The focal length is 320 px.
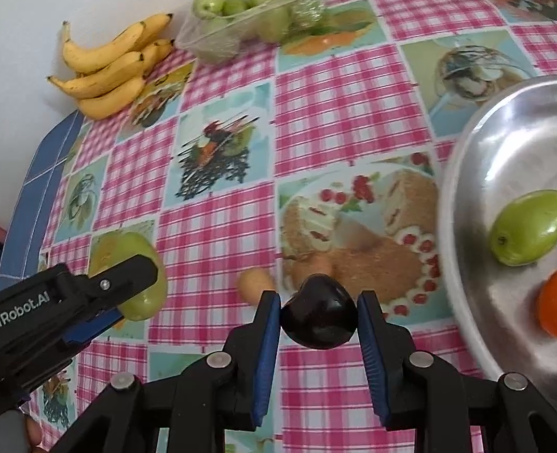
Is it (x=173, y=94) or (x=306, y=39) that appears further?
(x=173, y=94)

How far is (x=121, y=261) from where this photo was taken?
17.2 cm

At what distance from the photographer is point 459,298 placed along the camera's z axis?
0.427ft

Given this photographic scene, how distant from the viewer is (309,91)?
0.267 meters

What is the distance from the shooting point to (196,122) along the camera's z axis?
32.0 cm

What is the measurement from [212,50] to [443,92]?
25.0 cm

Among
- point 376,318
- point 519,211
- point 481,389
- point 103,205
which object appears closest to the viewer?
point 481,389

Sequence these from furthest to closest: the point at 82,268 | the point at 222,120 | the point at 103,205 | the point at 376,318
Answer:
the point at 103,205, the point at 82,268, the point at 222,120, the point at 376,318

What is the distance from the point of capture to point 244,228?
0.240m

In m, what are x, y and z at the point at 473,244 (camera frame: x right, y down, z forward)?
(0.109, 0.011, 0.154)

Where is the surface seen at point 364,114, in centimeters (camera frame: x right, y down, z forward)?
(6.7, -8.9, 23.4)

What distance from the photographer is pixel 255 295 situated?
19.7cm

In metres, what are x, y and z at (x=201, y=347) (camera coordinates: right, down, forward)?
(-0.058, 0.089, 0.218)

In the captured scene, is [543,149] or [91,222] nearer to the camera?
[543,149]

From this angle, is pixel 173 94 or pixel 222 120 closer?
pixel 222 120

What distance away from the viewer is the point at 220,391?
0.236 ft

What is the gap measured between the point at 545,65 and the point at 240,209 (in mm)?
294

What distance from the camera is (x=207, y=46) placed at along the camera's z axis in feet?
1.013

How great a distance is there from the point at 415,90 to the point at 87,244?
0.380m

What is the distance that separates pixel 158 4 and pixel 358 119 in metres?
0.392

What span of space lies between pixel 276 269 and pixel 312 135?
11.1 centimetres

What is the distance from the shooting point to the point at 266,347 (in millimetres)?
88

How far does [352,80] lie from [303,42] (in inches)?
3.73
